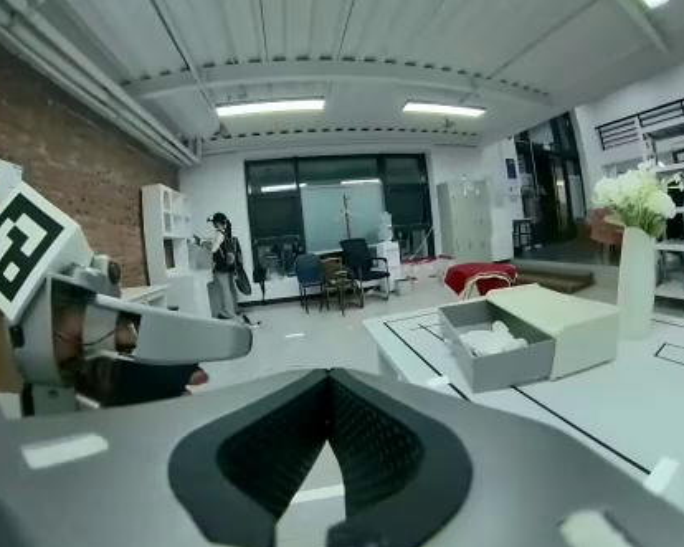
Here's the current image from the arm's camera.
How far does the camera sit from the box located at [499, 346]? About 37.7 centimetres.
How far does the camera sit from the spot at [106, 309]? About 9.9 centimetres.
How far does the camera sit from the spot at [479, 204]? About 372.4 centimetres.
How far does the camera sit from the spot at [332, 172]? About 389.5 centimetres.
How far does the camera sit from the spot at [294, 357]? About 209.7 centimetres.
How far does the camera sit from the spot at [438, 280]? About 377.4 centimetres.
